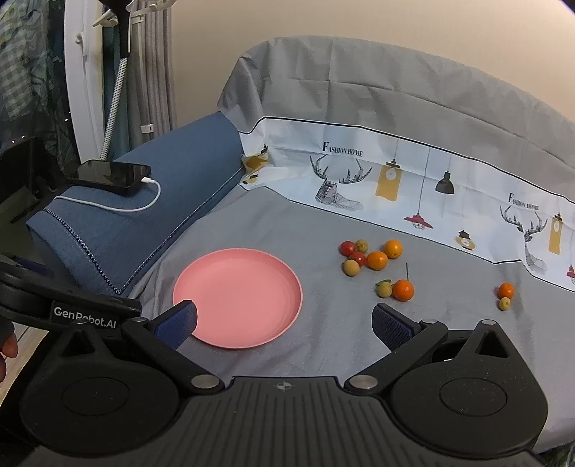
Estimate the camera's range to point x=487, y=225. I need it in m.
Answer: Point x=487, y=225 sits about 0.600 m away.
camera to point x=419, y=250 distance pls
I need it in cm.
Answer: Maybe 54.3 cm.
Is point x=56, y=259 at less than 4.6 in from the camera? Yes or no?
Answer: no
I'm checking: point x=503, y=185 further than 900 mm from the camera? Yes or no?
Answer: no
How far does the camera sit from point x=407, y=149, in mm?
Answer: Somewhere near 658 mm.
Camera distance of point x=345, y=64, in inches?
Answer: Close to 24.1 in.
